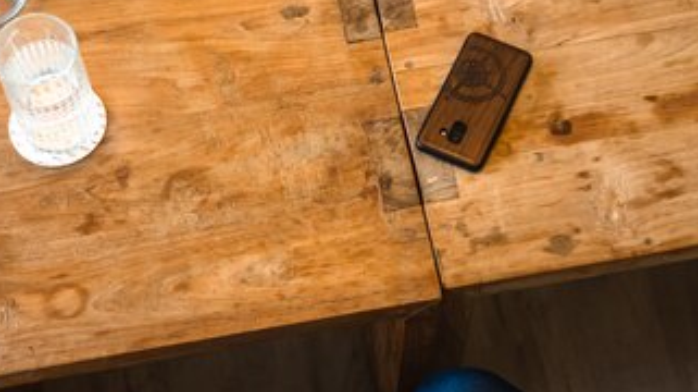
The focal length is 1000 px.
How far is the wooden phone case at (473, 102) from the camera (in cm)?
110.2
